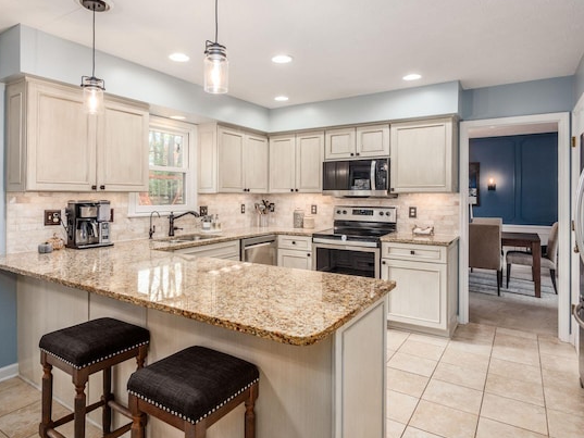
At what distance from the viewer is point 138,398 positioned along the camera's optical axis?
1416 millimetres

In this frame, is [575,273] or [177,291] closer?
[177,291]

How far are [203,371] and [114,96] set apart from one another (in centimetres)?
247

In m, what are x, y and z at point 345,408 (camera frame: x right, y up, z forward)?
(0.20, -0.71, 1.51)

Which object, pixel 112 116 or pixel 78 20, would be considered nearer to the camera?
pixel 78 20

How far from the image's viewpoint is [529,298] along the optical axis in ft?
17.2

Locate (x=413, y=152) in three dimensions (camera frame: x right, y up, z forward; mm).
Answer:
(1245, 686, 4062)

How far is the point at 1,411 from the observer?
236 centimetres

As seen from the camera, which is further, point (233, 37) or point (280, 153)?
point (280, 153)

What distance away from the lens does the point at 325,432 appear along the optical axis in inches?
57.8

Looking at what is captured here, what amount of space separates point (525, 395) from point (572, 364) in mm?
803

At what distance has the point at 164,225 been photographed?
3945 mm

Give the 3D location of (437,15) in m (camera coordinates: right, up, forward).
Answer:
(0.89, 1.25, 2.39)

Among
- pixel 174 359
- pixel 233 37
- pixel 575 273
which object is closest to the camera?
pixel 174 359

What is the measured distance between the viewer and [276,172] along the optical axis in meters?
4.94

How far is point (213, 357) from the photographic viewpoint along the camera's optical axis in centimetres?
156

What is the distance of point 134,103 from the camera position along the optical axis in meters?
3.23

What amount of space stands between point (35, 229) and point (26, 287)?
437 mm

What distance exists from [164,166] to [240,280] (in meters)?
2.54

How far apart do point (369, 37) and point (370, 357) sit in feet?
6.91

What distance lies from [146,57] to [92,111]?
117 centimetres

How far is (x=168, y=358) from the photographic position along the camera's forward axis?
155cm

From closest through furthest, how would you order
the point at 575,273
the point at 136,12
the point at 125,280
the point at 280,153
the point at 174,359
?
the point at 174,359 < the point at 125,280 < the point at 136,12 < the point at 575,273 < the point at 280,153
